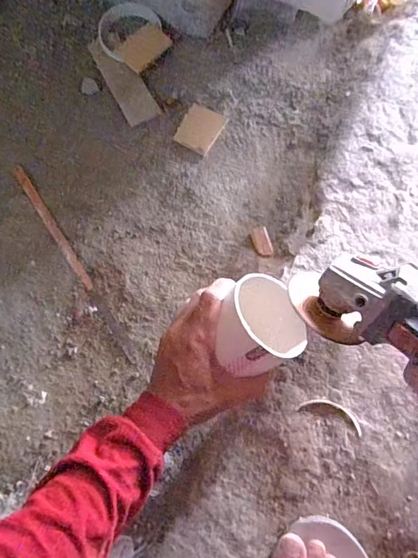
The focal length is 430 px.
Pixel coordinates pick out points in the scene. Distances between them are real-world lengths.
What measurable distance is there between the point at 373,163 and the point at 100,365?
0.420 metres

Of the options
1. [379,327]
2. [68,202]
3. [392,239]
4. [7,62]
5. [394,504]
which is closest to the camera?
[379,327]

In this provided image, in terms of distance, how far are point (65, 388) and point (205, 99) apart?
43.2 centimetres

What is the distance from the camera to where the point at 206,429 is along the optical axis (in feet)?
1.544

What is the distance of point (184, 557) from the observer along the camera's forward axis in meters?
0.440

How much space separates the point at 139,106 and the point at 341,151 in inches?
11.15

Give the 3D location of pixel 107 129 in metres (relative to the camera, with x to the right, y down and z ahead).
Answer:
(-0.142, -0.209, 0.599)

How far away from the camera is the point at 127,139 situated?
1.946ft

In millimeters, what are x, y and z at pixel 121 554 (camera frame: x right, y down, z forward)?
(-96, 300, 467)

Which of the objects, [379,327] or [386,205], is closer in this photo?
[379,327]

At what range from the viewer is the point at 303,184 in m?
0.567

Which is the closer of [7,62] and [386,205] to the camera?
[386,205]

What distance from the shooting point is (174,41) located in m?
0.624

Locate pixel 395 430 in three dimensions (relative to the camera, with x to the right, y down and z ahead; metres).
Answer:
(0.202, 0.164, 0.465)

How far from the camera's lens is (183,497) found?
45.7cm

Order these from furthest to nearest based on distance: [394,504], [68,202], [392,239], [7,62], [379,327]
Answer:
1. [7,62]
2. [68,202]
3. [392,239]
4. [394,504]
5. [379,327]

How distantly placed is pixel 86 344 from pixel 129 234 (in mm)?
151

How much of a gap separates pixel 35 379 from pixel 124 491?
235 mm

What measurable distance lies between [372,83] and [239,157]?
200 millimetres

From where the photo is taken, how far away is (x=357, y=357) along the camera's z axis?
0.480 meters

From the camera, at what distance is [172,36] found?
2.049 ft

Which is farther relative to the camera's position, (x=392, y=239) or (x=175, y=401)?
(x=392, y=239)

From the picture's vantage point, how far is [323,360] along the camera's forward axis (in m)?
0.479
